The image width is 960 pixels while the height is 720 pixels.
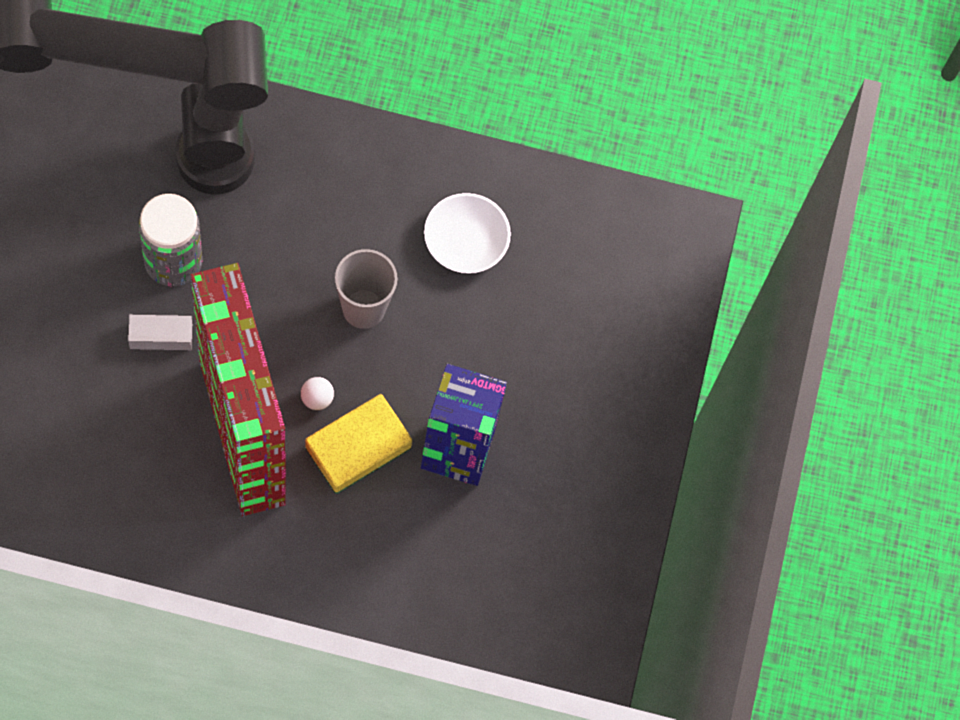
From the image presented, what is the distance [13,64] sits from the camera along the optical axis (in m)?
2.93

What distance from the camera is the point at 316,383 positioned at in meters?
2.96

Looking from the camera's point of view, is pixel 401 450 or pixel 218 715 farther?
pixel 401 450

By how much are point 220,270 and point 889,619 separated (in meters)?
1.63

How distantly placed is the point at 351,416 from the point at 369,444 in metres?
0.04

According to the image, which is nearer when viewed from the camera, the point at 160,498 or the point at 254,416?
the point at 254,416

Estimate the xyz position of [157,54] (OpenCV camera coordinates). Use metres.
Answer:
(-0.375, -0.355, 2.843)

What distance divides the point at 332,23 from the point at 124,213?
124.9 centimetres

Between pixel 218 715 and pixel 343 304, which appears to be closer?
pixel 218 715

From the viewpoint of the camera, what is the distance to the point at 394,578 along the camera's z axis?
2921mm

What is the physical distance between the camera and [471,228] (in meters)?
3.08

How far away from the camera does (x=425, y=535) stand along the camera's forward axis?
294.2 centimetres

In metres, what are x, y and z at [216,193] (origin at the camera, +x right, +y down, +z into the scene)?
(-0.331, -0.209, 3.065)

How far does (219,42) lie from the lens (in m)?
2.82

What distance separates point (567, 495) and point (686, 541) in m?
0.62

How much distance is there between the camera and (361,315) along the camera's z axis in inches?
116.71

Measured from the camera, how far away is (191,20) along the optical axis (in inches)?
165.56

